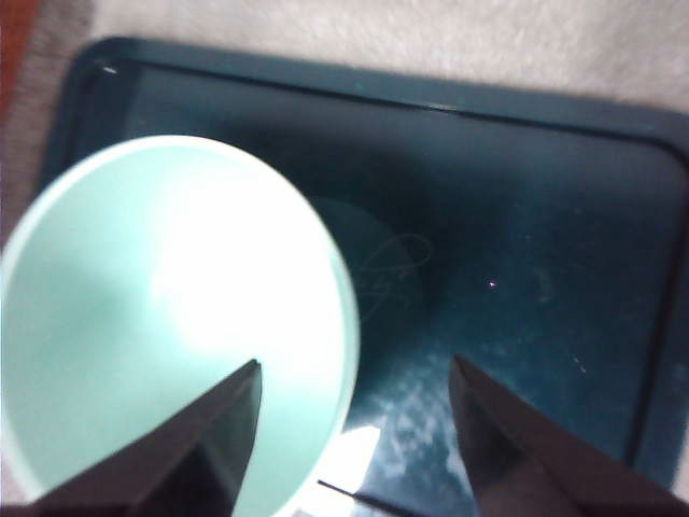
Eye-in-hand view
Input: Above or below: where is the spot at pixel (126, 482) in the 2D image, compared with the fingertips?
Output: below
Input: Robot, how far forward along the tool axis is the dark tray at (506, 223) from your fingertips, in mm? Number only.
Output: 57
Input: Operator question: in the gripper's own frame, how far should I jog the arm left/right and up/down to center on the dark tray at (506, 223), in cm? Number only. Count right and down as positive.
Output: (5.2, -2.2)
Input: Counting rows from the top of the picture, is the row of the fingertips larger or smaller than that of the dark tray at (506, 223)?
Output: larger
